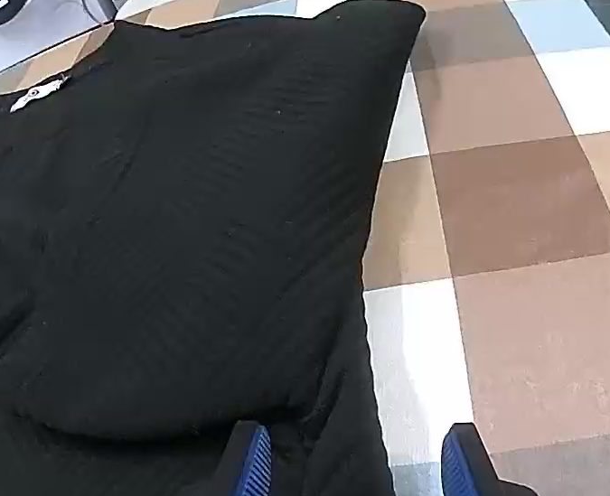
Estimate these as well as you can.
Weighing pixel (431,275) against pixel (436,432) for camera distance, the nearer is pixel (436,432).
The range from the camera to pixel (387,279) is 20.7cm.
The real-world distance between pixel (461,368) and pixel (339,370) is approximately 4.4cm.
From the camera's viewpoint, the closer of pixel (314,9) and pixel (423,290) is pixel (423,290).
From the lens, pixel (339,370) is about 16.2cm away.
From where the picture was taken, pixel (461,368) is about 17.6cm away.
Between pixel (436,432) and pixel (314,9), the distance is 30.0cm.
